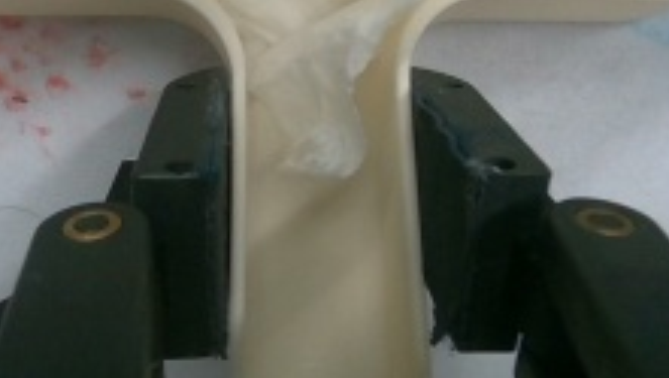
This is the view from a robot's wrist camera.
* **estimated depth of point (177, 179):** 2.7 in.
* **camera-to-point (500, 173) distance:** 2.8 in.
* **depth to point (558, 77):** 4.7 in.
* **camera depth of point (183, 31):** 4.1 in.
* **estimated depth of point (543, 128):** 4.7 in.
